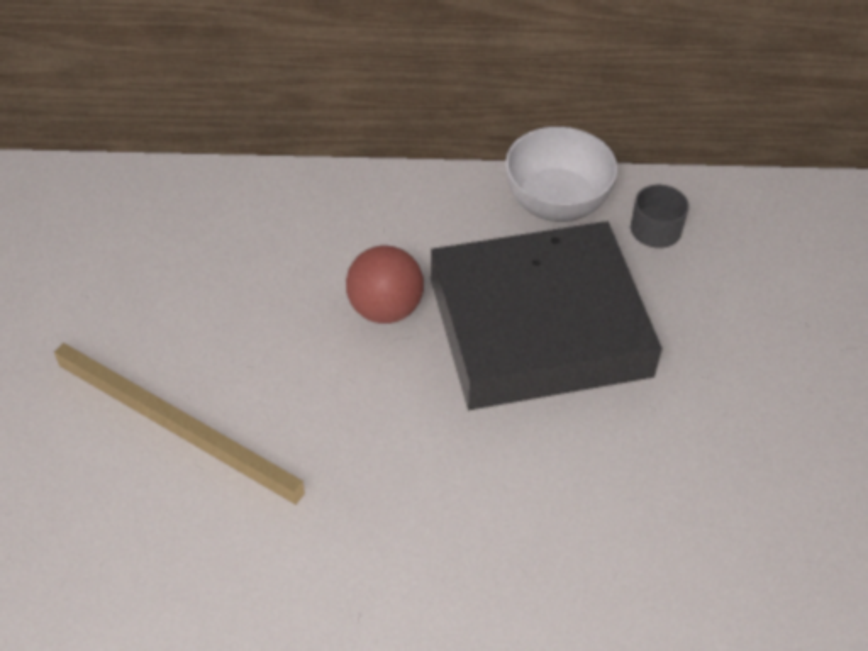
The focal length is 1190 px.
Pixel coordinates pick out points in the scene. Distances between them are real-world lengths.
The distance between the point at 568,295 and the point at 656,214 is 5.4 inches.
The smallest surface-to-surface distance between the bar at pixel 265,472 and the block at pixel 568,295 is 5.0 inches.
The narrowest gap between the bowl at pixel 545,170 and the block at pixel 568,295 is 0.7 inches.
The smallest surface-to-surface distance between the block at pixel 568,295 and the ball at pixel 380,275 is 0.4 inches.
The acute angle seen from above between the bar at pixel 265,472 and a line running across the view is 32 degrees.
